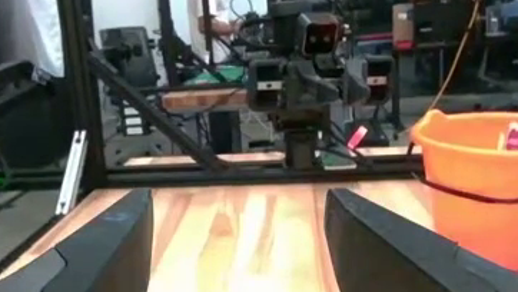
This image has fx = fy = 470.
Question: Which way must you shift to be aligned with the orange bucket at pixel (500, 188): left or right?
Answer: That's right.

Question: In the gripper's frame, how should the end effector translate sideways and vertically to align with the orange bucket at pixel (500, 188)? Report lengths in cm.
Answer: Move the gripper 24.9 cm right and 13.0 cm down.

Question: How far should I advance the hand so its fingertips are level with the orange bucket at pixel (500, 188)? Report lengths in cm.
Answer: Something like 27.2 cm.

